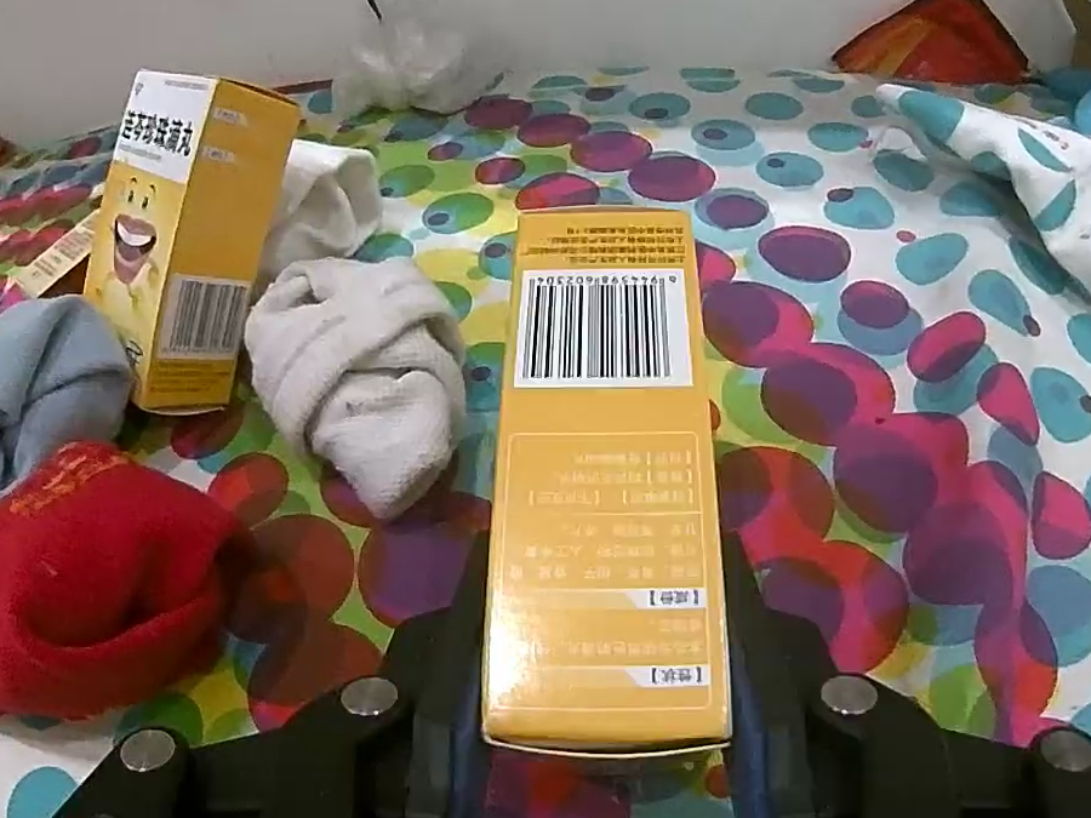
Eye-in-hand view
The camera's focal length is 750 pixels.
The real-world width of the yellow box @ x=603, y=610 is close to three centimetres.
Comparing the yellow box @ x=603, y=610 with the white cloth @ x=353, y=347, the nearer to the camera is the yellow box.
